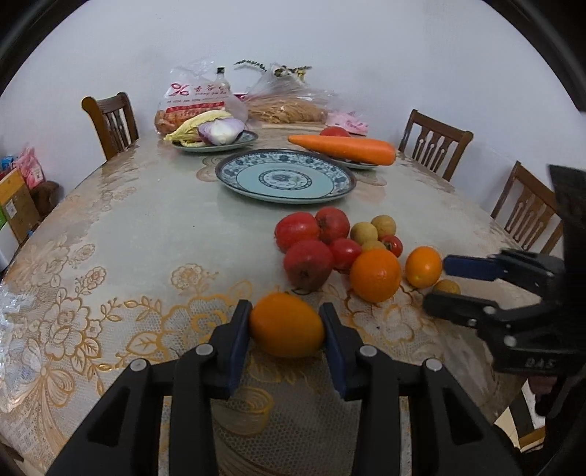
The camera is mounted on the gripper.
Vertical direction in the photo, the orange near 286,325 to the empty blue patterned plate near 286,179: up.
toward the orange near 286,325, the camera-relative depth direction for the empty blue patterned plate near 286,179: closer
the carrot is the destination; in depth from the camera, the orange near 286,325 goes farther
